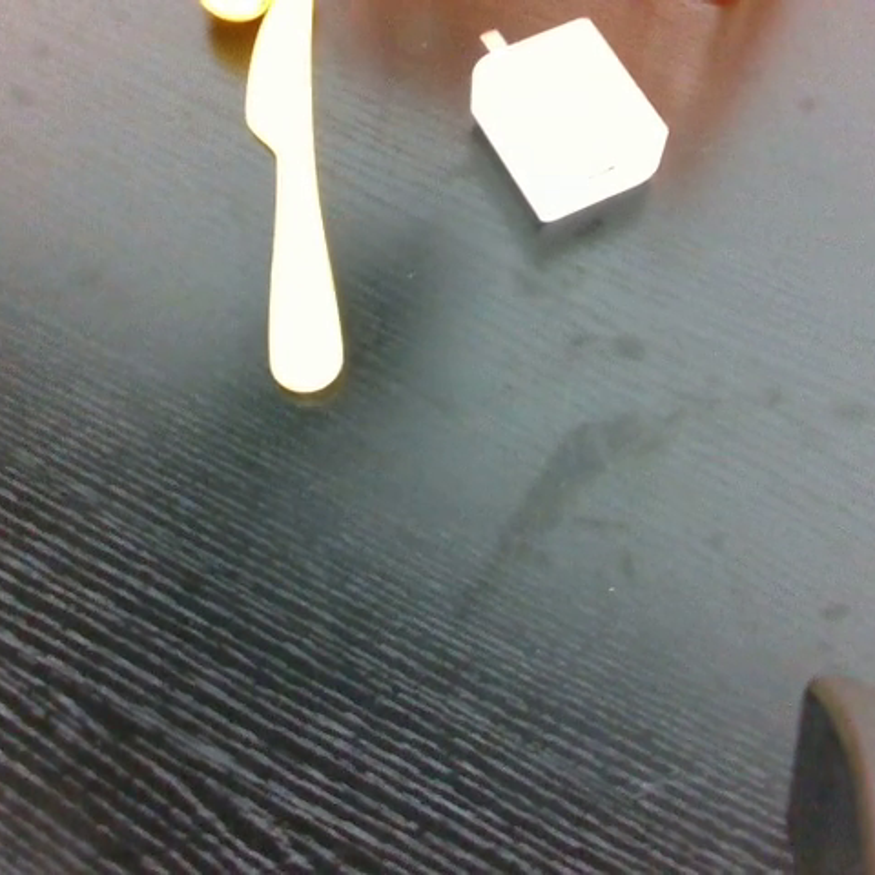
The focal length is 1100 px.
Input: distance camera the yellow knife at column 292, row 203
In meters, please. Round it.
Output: approximately 0.38m
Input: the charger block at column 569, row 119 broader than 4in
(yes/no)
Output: no
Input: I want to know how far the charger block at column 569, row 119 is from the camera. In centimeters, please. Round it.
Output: approximately 36cm
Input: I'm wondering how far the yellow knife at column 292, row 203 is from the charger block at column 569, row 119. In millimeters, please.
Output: approximately 97mm
